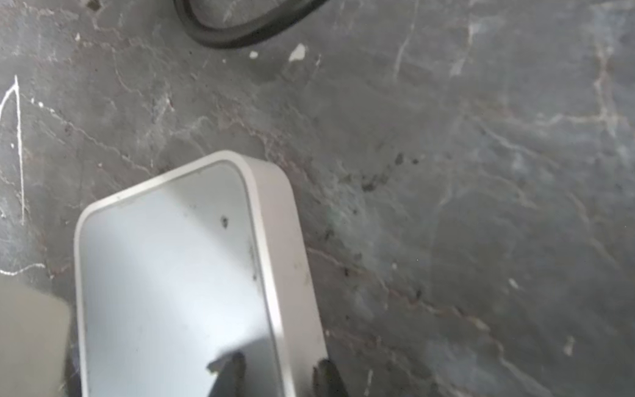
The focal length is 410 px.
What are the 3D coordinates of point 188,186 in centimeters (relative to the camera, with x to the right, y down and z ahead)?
(-3.4, -0.3, 10.5)

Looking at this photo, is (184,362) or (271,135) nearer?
(184,362)

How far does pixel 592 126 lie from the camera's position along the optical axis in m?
0.095

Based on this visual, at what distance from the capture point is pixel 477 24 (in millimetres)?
105

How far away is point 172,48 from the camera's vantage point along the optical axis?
5.67 inches

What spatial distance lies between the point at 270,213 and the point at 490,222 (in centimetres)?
5.2

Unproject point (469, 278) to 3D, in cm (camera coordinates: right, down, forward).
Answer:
(3.5, 1.7, 10.4)

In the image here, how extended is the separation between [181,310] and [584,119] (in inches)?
4.09

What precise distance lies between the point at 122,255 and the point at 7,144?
4.73 inches

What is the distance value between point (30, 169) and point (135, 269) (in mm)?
104

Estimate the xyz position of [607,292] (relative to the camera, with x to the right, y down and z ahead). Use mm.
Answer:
(60, 17, 94)

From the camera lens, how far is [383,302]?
111mm

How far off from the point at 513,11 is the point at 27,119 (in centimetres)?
19.9

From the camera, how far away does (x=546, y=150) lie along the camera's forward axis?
0.323 feet

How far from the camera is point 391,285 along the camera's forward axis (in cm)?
11.1

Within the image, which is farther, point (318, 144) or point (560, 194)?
point (318, 144)

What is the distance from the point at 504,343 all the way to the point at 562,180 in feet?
0.120

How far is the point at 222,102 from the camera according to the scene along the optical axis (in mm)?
134

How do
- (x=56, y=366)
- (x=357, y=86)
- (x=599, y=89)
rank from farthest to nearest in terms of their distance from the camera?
(x=357, y=86) → (x=599, y=89) → (x=56, y=366)

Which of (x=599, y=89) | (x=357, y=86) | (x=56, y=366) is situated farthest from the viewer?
(x=357, y=86)

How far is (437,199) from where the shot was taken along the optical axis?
0.107 m

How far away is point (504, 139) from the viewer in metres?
0.102

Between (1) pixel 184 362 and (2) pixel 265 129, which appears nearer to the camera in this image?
(1) pixel 184 362
